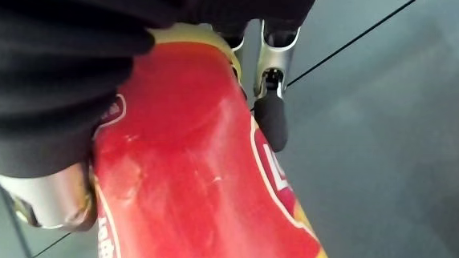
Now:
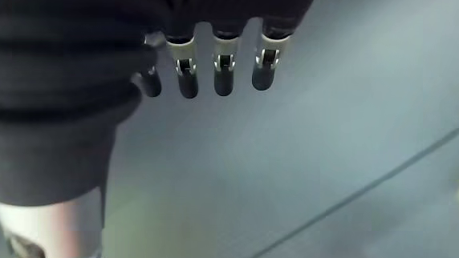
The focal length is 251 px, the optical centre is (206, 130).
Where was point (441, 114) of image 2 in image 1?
out of view
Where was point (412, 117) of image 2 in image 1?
out of view
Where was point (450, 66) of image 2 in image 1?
out of view
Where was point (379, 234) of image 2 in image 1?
out of view
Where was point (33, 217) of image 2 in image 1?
on the gripper
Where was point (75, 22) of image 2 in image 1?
on the gripper
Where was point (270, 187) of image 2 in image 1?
out of view
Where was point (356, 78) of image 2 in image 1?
out of view
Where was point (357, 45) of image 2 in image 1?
out of view
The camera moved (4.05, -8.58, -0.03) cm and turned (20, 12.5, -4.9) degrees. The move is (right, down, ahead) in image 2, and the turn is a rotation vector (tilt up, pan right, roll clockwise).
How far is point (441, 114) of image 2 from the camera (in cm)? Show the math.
Same point in image 1: out of view, so can't triangulate
Estimated depth ≈ 28.6 cm
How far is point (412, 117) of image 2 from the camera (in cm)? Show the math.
Same point in image 1: out of view, so can't triangulate
Estimated depth ≈ 29.0 cm
